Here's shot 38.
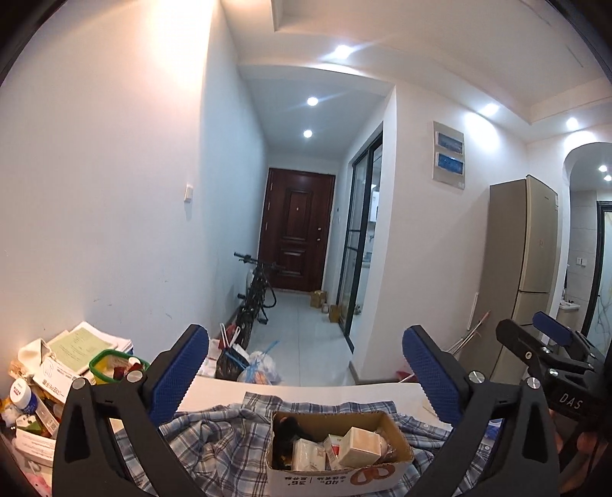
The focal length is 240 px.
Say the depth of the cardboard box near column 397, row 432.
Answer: 0.29 m
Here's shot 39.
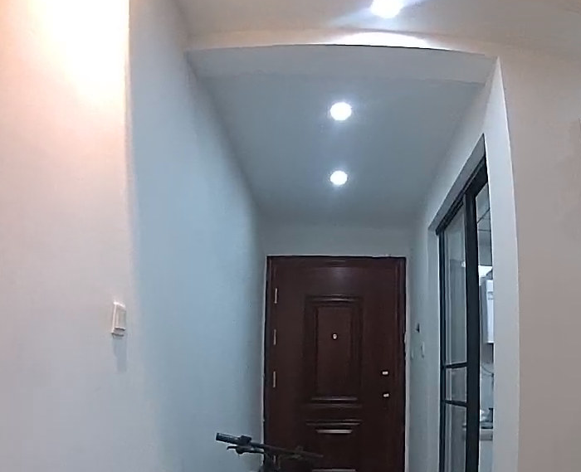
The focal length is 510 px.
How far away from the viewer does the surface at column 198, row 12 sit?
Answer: 1.90 m
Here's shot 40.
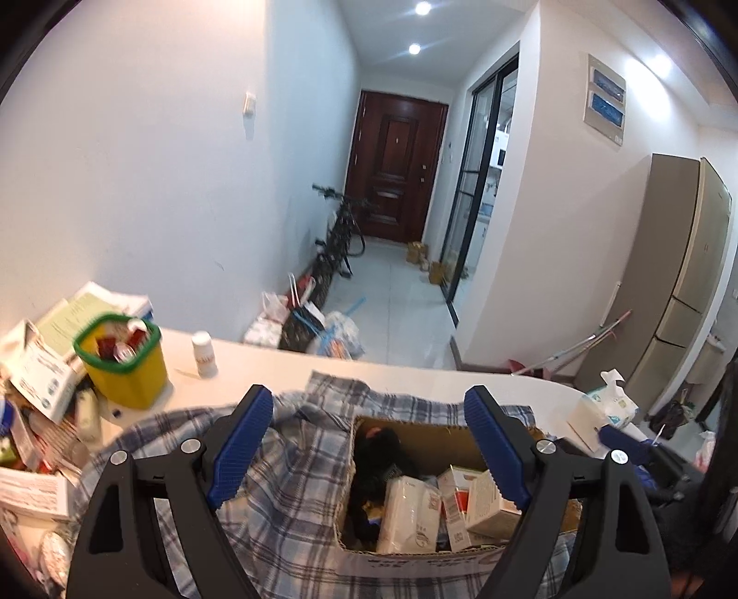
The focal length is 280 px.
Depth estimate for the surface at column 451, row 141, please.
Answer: 2.91 m
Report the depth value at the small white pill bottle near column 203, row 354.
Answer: 0.36 m
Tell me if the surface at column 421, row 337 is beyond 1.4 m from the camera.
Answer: yes
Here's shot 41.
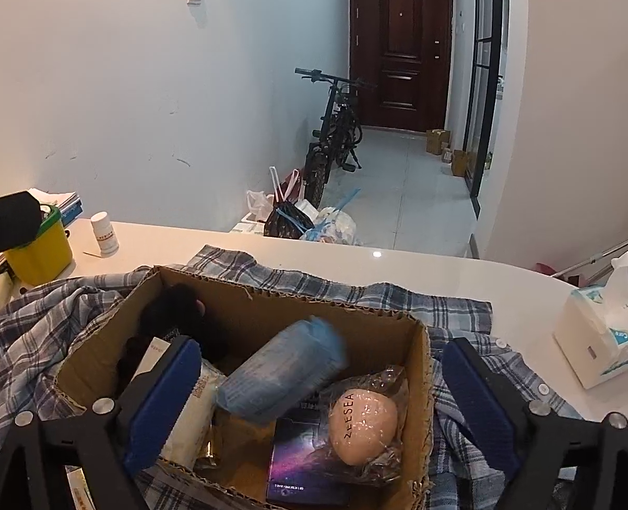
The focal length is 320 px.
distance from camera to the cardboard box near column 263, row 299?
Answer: 0.21 m
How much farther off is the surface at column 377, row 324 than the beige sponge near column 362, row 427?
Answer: 0.05 m
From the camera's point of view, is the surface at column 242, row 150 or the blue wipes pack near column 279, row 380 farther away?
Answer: the surface at column 242, row 150
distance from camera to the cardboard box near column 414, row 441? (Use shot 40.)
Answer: 0.25 m
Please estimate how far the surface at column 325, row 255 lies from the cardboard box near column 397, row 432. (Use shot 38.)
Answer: 3.95 m
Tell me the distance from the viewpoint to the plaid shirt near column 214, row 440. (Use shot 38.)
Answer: 0.30 m
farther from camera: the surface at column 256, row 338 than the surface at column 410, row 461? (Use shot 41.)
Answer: yes
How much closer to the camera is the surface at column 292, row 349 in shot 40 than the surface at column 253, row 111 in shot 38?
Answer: 0.83 m
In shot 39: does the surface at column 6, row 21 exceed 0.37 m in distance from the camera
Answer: yes
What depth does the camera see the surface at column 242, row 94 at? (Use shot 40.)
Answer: 0.79 m
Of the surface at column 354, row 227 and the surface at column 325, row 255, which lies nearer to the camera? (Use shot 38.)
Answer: the surface at column 354, row 227
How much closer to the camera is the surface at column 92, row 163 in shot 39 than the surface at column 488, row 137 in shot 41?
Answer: 0.65 m
